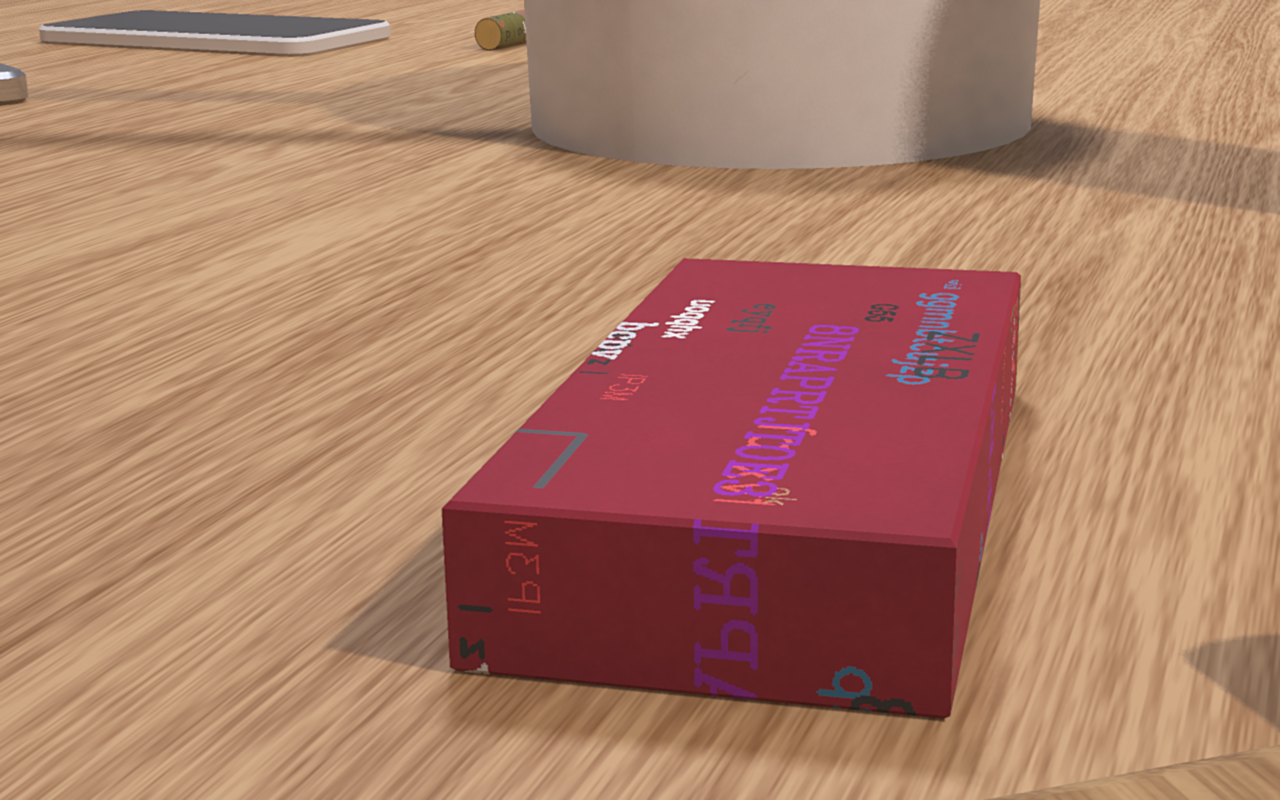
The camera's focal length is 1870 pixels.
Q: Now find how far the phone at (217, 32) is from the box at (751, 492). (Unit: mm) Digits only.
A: 659
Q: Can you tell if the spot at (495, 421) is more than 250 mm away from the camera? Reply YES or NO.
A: YES
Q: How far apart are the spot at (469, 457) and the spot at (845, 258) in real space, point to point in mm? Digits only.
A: 156
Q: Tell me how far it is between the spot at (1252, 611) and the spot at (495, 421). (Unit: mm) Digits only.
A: 136
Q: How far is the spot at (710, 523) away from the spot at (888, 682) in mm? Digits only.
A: 28
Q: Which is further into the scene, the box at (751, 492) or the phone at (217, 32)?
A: phone
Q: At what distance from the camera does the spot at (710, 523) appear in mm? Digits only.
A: 220
